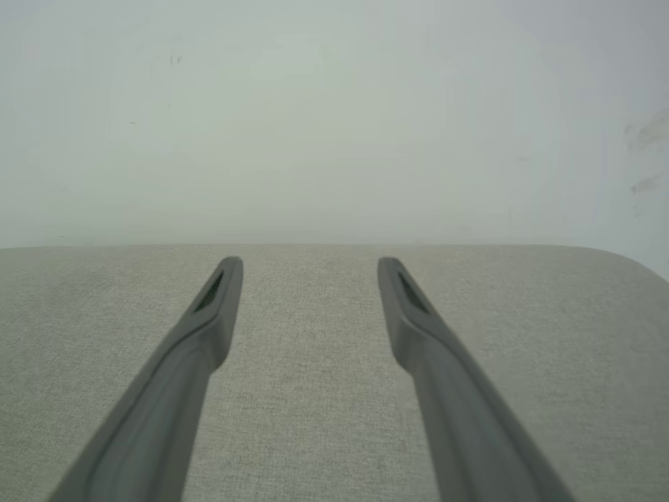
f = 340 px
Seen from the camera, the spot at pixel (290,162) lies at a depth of 0.581 m.
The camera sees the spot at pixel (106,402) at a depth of 0.262 m.
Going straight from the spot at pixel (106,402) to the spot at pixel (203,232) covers 0.439 m.
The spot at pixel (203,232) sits 0.663 m from the camera.
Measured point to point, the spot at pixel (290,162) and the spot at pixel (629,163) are 0.541 m apart.
